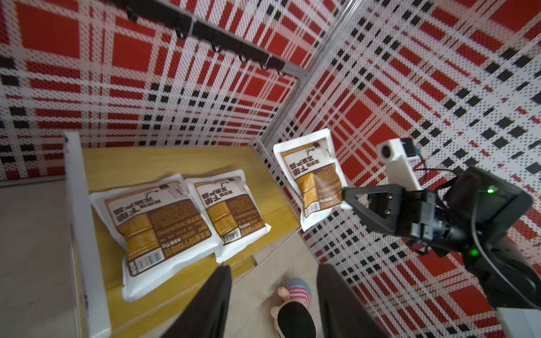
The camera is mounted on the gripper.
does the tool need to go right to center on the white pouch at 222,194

No.

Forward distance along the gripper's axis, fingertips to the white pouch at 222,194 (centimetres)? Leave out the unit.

16.0

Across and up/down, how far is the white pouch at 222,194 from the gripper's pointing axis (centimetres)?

left: 7.1 and down: 6.4

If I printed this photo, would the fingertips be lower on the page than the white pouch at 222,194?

Yes.

